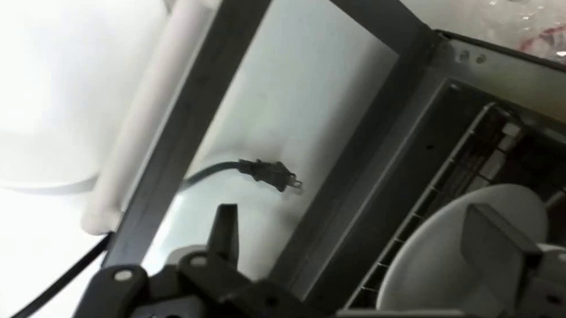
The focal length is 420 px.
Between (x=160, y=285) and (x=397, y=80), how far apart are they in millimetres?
278

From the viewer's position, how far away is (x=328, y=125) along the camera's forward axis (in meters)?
0.36

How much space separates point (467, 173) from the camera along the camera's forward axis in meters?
0.39

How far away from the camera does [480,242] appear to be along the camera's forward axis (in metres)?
0.15

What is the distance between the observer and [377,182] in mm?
361

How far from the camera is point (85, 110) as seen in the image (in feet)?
0.89

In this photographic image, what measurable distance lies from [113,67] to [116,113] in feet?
0.10

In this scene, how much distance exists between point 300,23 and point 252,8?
0.267 feet

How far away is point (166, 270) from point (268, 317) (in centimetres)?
4.4

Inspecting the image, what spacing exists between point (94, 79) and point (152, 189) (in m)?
0.08

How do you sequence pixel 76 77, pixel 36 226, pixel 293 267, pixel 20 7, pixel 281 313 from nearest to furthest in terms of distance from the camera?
pixel 281 313, pixel 20 7, pixel 76 77, pixel 36 226, pixel 293 267

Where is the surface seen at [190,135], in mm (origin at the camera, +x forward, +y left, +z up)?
(254, 56, 14)

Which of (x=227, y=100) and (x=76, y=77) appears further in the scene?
(x=227, y=100)

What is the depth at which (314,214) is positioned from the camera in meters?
0.39

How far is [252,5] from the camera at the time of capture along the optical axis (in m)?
0.23

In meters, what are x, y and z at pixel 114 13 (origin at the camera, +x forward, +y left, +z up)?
(0.253, 0.102, 0.087)

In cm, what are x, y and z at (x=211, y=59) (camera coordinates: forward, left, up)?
(23.9, 4.1, 5.6)

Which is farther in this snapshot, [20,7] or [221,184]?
[221,184]

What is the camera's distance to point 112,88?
272 mm

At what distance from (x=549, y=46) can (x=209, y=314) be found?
41.0 cm

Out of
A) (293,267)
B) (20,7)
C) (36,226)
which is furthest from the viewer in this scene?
(293,267)

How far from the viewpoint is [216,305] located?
96mm
